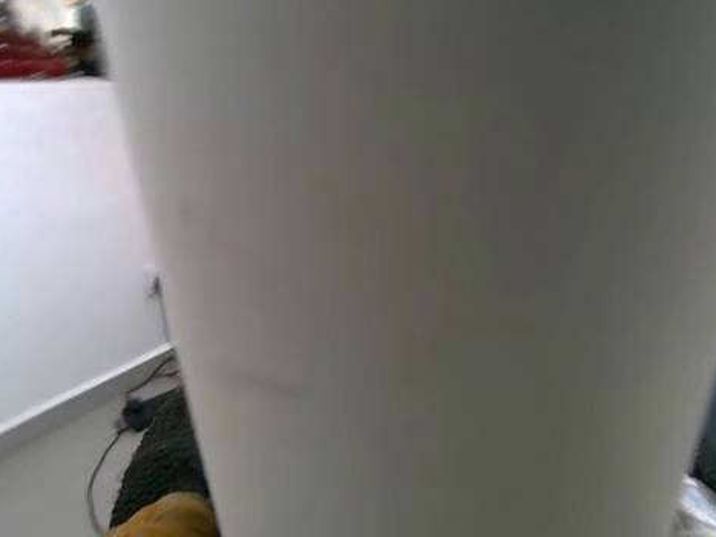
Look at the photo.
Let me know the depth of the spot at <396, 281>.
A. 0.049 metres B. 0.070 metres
A.
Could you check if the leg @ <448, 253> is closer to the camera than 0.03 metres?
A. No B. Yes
A.
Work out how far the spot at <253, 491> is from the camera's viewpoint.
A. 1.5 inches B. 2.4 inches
B.
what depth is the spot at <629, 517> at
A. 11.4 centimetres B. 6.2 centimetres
B.
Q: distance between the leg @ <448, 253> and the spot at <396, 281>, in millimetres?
5 millimetres.
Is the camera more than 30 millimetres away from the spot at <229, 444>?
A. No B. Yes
B.
